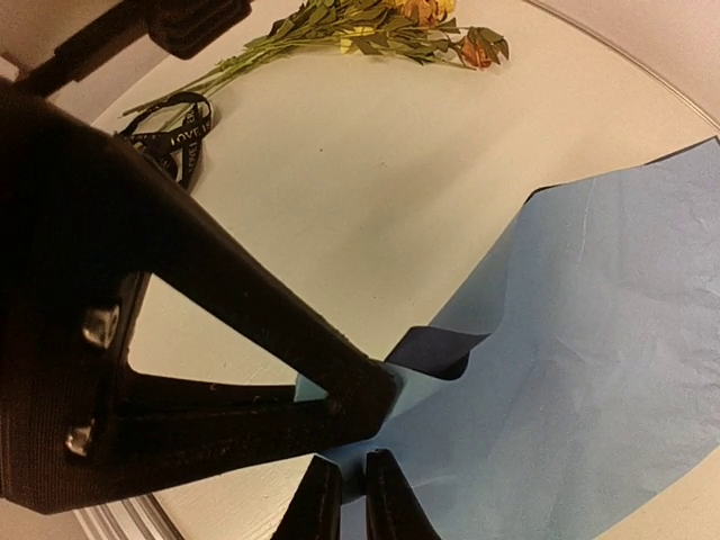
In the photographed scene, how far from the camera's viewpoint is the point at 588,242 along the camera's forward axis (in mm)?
284

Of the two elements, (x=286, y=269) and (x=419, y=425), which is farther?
(x=286, y=269)

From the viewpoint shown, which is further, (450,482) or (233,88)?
(233,88)

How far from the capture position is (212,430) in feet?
0.219

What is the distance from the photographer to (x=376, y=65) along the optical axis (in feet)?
1.293

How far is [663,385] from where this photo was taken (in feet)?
0.775

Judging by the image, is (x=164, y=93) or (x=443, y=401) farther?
(x=164, y=93)

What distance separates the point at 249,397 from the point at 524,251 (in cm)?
27.2

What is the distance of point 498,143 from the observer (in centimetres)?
33.5

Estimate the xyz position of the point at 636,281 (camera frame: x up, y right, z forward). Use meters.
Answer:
(-0.009, 0.238, 0.265)

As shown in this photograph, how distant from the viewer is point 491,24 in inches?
15.72

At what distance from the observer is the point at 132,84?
0.477 meters

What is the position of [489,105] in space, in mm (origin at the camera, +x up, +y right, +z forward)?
(168, 140, 352)

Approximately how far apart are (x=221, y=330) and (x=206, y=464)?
0.266 meters

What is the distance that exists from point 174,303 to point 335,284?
153 mm

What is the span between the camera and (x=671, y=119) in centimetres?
31.6

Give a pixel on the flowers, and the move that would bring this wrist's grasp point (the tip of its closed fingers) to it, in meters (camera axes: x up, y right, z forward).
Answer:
[371,27], offset (0.318, 0.020, 0.274)

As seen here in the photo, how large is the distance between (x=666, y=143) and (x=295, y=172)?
1.311ft
